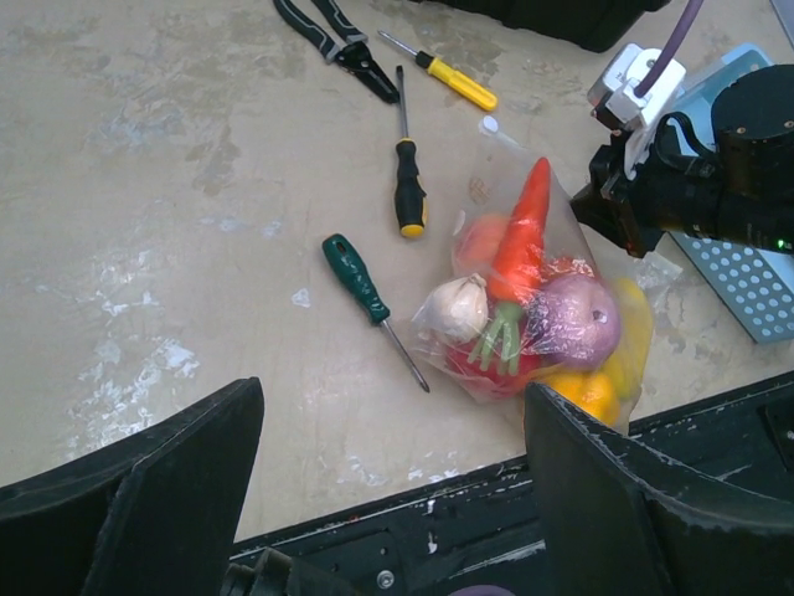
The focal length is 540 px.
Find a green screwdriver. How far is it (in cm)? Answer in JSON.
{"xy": [340, 253], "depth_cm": 46.3}
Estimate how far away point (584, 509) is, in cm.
9.1
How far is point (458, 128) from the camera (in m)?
0.567
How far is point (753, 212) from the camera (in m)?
0.335
